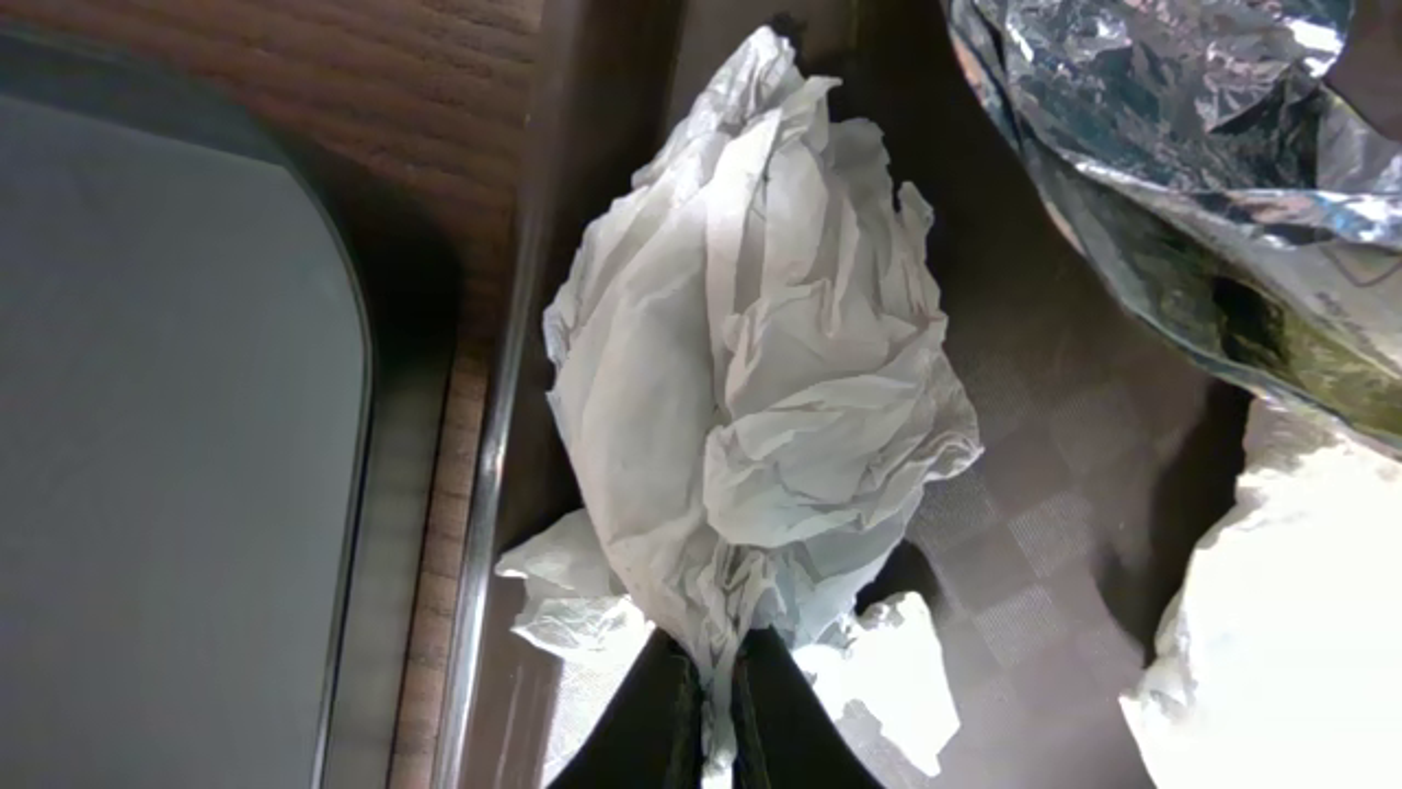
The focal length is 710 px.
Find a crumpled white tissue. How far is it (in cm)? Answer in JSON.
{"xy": [748, 373], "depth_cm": 8.4}
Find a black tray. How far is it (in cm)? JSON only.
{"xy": [154, 441], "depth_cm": 11.4}
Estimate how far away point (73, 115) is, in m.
0.10
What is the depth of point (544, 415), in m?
0.11
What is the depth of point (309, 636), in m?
0.12
